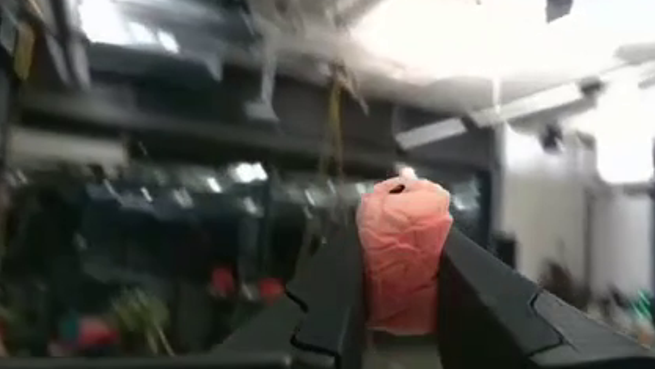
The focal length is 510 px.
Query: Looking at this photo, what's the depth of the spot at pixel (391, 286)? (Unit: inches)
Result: 4.0 inches
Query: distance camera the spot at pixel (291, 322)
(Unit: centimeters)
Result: 6.8 centimeters
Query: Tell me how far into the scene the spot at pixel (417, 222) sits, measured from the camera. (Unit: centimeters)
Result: 10.3 centimeters
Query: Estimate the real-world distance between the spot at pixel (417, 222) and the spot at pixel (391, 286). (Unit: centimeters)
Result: 1.4 centimeters
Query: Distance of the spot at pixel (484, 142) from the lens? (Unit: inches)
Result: 181.6 inches
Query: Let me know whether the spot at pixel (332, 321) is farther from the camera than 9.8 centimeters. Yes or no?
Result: No
